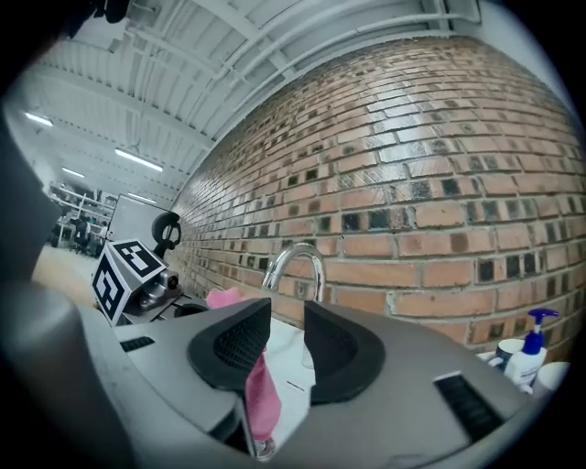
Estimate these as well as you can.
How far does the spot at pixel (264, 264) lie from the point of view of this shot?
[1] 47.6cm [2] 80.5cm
1
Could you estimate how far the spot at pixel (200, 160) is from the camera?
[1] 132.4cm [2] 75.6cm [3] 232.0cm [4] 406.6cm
3
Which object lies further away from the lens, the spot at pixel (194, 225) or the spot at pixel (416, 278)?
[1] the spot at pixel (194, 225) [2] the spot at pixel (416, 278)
1
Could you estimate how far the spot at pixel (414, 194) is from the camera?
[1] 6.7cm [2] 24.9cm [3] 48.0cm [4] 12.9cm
2
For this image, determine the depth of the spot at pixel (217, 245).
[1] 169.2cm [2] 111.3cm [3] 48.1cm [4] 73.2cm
4
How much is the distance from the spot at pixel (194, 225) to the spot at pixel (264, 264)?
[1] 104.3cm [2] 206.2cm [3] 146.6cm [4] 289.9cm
1
